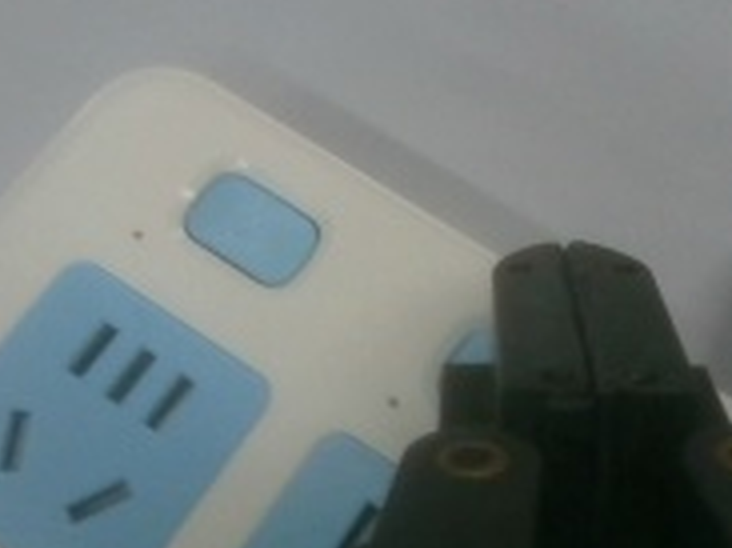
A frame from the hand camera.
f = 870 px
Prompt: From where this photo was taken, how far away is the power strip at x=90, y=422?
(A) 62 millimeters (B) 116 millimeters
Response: (B) 116 millimeters

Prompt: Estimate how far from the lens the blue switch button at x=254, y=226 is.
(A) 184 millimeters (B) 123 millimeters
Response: (B) 123 millimeters

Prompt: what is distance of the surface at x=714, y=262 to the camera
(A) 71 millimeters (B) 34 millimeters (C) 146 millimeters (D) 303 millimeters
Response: (C) 146 millimeters

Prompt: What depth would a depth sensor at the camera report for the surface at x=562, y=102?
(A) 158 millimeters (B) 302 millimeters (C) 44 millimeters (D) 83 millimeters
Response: (A) 158 millimeters

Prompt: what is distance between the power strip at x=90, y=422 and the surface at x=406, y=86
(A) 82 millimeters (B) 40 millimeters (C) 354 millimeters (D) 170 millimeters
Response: (A) 82 millimeters

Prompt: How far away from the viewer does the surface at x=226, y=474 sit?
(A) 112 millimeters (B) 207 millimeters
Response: (A) 112 millimeters

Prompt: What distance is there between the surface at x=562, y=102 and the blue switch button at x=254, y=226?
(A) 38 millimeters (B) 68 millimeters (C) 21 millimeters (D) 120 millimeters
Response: (B) 68 millimeters

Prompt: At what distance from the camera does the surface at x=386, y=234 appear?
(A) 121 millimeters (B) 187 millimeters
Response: (A) 121 millimeters

